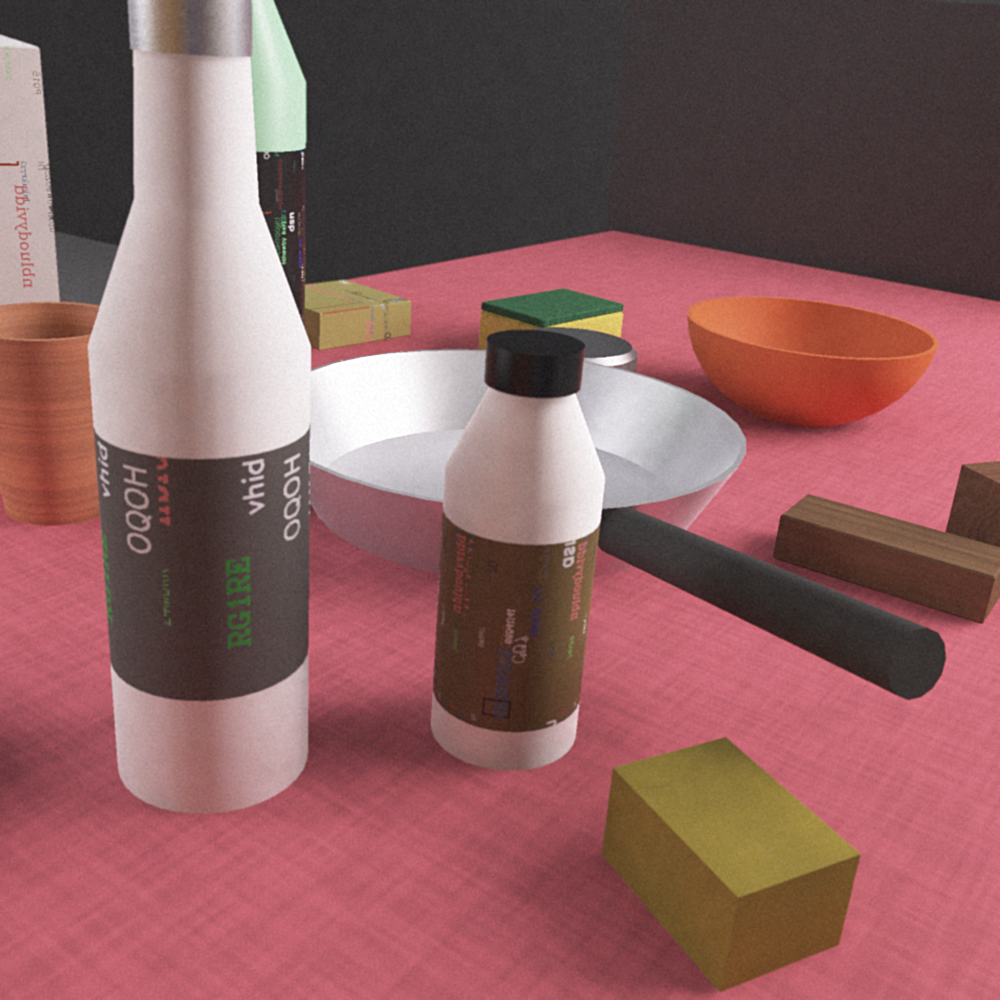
**How far is the bottle @ [202, 437] from me, looking through this camera, in metres? Roughly is fine. Just the number.**
0.30

**Tell me the distance between the camera and the spot at [166, 133]. Use metres. Roughly is fine. Just the number.**
0.28

**which is nearer, the block @ [728, 860] or the spot at [71, 566]**
block @ [728, 860]

**quick q: the spot at [45, 241] under 0.3 metres from the cam?**
No

**Where along the depth axis is the spot at [641, 775], counting from the camera, in metres? Roughly is fine. Just the number.**
0.33

**Estimate the distance between the camera and the spot at [472, 826]. Use metres. Roughly is fine. Just the number.**
0.35

